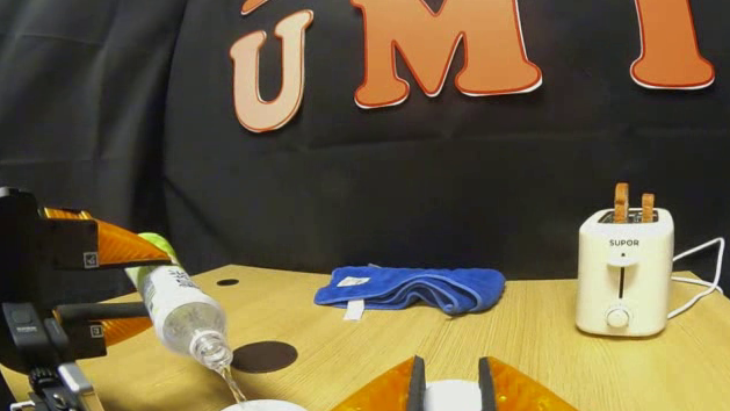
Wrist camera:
**Question:** Judge whether the surface at x=301, y=153 lies more than 190 cm away from the camera. Reply YES or NO.
**Answer:** NO.

**Question:** Can you tell me which is farther away, the surface at x=284, y=29 or the surface at x=486, y=187?
**Answer:** surface at x=284, y=29

**Question:** what depth is the surface at x=405, y=251 at
(in centimetres) Round it. Number only.
**Answer:** 71

**Question:** camera to the surface at x=163, y=373 distance pls
(in centimetres) Round it. Number only.
**Answer:** 39

**Question:** Estimate the distance between the camera and the surface at x=324, y=274. (in centimetres) Round it. Number only.
**Answer:** 84

**Question:** What's the z-distance of the surface at x=609, y=163 from the camera? (in centimetres) Round it. Number only.
**Answer:** 47

**Question:** Measure how far the surface at x=486, y=187 and the surface at x=301, y=153 are from each other. (in centimetres) Round it. Number only.
**Answer:** 41

**Question:** Compute the norm of the vector from the surface at x=284, y=29 to the surface at x=609, y=163. (in centimetres) Round it. Number only.
**Answer:** 75

